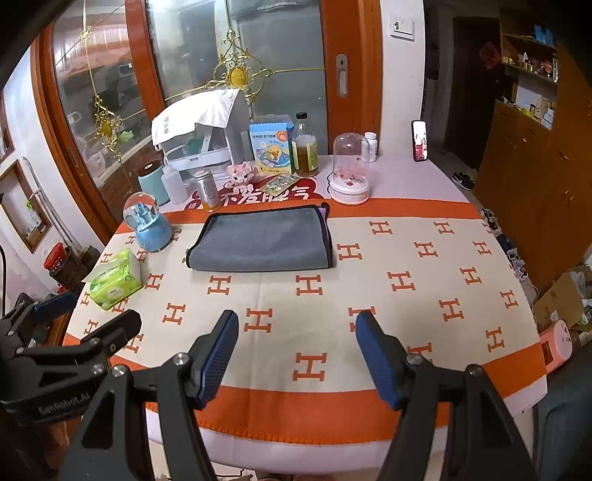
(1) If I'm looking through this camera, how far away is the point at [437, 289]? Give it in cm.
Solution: Seen from the camera, the point at [437, 289] lies at a depth of 37 centimetres.
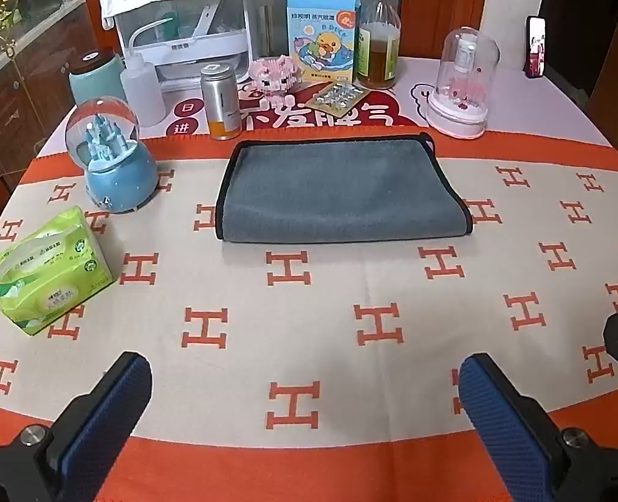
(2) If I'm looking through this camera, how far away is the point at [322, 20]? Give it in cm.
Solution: Seen from the camera, the point at [322, 20] lies at a depth of 56 centimetres.
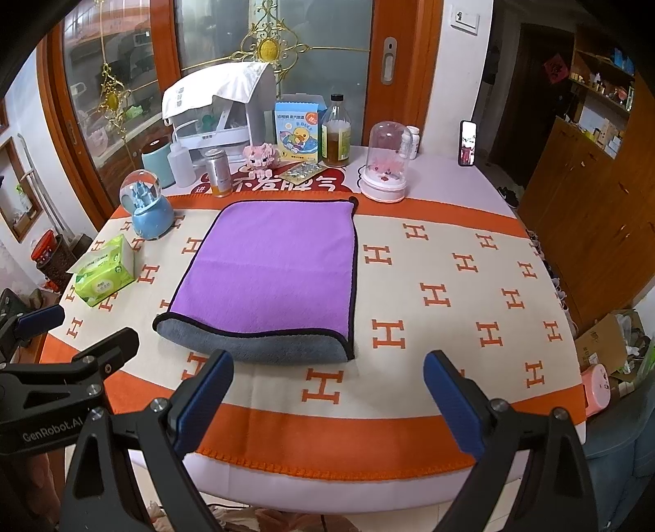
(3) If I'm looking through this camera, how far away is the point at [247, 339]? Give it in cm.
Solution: Seen from the camera, the point at [247, 339] lies at a depth of 31 centimetres.
